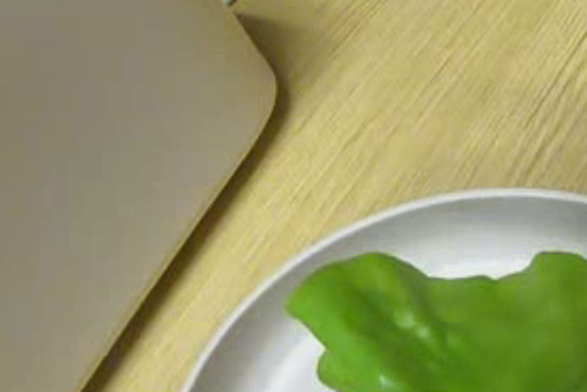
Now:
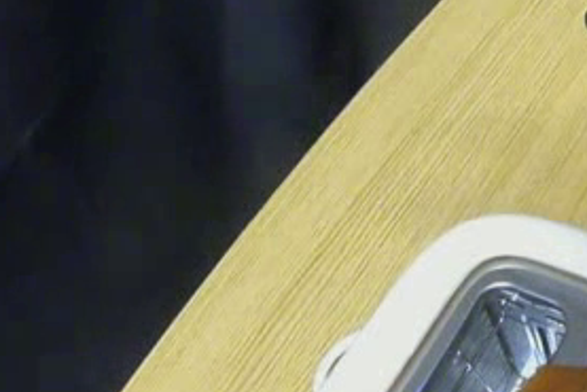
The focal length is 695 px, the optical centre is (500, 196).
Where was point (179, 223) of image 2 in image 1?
hidden
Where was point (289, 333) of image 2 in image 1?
hidden
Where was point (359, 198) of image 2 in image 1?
out of view
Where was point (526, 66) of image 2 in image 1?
out of view
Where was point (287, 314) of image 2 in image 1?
hidden
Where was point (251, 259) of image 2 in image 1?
hidden
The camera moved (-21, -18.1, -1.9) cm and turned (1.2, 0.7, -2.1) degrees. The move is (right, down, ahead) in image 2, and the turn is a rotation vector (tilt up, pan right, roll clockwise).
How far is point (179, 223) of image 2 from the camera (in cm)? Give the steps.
In image 1: hidden, so can't triangulate
Estimated depth ~ 82.4 cm
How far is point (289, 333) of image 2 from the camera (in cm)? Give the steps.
In image 1: hidden, so can't triangulate
Estimated depth ~ 40.3 cm
